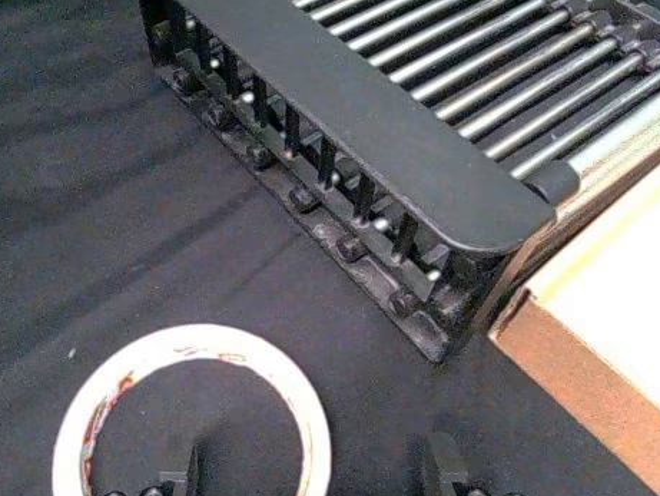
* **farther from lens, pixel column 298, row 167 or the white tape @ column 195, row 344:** Pixel column 298, row 167.
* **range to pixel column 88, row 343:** 21.3 cm.
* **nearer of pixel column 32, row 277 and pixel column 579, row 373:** Pixel column 579, row 373.
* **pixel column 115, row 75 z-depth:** 30.7 cm.
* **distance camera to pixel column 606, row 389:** 18.8 cm.
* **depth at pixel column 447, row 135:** 16.3 cm.
